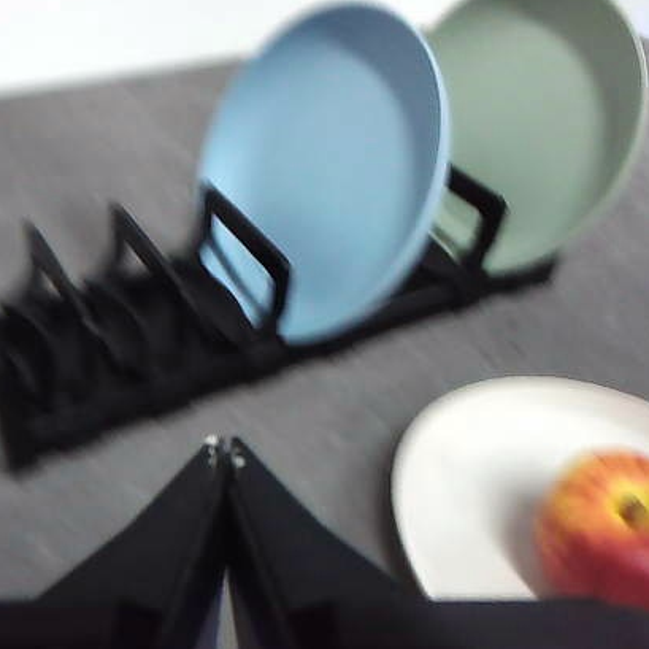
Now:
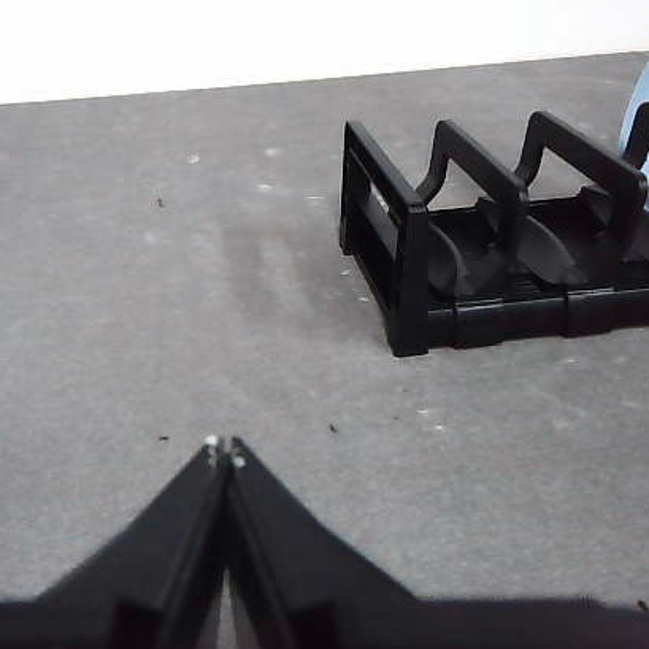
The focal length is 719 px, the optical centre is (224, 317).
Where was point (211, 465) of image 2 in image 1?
on the gripper
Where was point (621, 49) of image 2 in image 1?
[224, 48]
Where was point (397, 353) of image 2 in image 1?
[10, 467]
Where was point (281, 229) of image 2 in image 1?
out of view
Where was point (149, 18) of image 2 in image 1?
out of view
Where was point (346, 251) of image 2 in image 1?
out of view
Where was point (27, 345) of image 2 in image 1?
out of view
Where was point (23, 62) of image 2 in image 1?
out of view
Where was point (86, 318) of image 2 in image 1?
out of view
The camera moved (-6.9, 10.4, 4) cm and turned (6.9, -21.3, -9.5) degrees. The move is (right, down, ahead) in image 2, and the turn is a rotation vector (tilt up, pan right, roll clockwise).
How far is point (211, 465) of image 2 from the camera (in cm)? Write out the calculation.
In image 1: it moves with the camera, so can't triangulate
Depth ≈ 11.6 cm
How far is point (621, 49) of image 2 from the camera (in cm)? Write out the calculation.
In image 1: (224, 48)
Lens distortion: small
With the camera's turn undone = (224, 48) rotated by (-6.9, 21.3, 9.5) degrees = (539, 152)
Disparity in y = 152 - 49 = 103 px
Pixels from centre = 152 - 317 = -165 px
Depth = (focal length × move down - pixels from centre × move ahead) / disparity = (719 × 10.4 - (-165) × 4) / 103 = (7477.6 - (-660)) / 103 = 8137.6 / 103 = 79.0 cm
